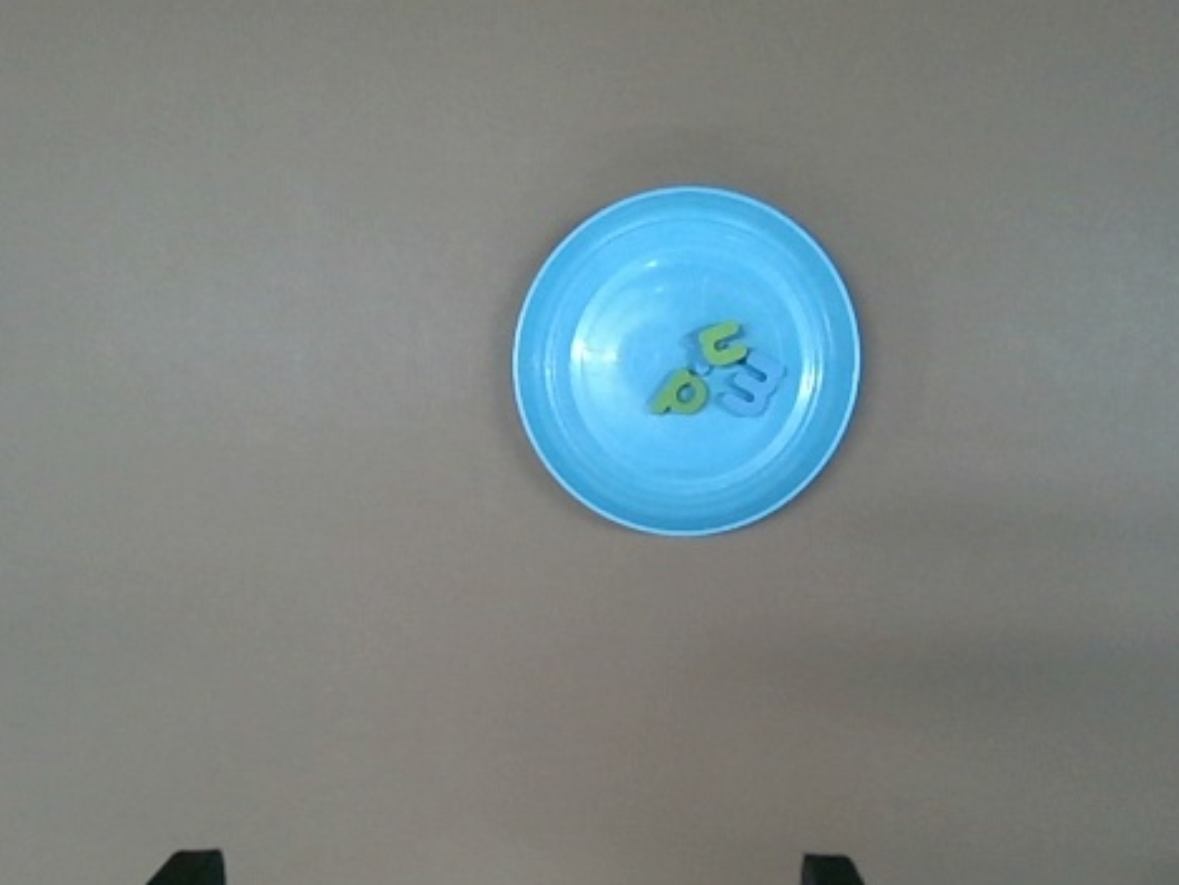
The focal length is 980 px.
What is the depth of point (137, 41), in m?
0.58
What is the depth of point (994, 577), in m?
0.59
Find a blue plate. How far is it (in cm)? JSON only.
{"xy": [685, 335], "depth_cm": 57.9}
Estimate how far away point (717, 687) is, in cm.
61.4
